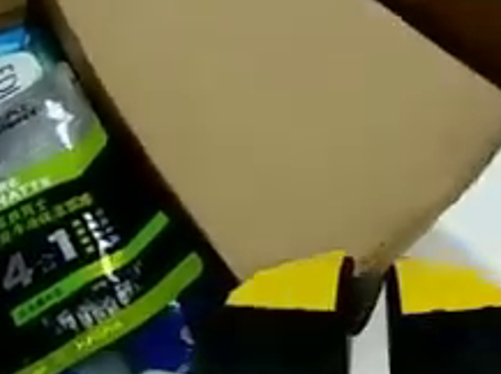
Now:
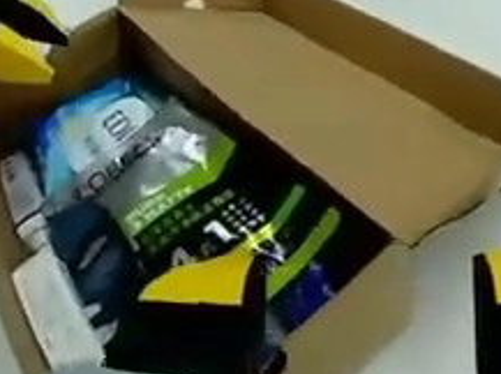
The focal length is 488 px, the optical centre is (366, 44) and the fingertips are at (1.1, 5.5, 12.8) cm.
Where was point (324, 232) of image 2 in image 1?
[183, 278]
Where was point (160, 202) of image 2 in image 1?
[12, 188]
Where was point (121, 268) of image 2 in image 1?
out of view
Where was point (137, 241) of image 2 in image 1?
out of view
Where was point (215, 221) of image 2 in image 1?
[63, 230]
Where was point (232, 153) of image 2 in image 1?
[101, 149]
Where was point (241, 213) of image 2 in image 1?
[94, 228]
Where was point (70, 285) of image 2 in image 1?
out of view
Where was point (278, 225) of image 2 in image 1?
[131, 254]
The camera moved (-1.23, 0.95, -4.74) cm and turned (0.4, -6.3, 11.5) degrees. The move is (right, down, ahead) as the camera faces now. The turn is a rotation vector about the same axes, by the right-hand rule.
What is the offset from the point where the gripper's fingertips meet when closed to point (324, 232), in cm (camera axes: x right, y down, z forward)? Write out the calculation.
In image 1: (183, 278)
Lens distortion: too large to triangulate
Estimated depth ≈ 19.5 cm
Right of the camera ≈ -1.8 cm
Down from the camera ≈ 7.9 cm
From the fingertips = (right, down, depth) - fingertips = (-1.8, 7.9, 19.5) - (1.1, 5.5, 12.8) = (-2.9, 2.4, 6.7) cm
If I closed now, would that point be between the fingertips? no
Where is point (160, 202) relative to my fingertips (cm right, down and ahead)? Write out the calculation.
In image 1: (12, 188)
Lens distortion: too large to triangulate
Estimated depth ≈ 22.0 cm
Right of the camera ≈ -10.3 cm
Down from the camera ≈ 7.9 cm
From the fingertips = (right, down, depth) - fingertips = (-10.3, 7.9, 22.0) - (1.1, 5.5, 12.8) = (-11.4, 2.4, 9.2) cm
If I closed now, would that point be between the fingertips? no
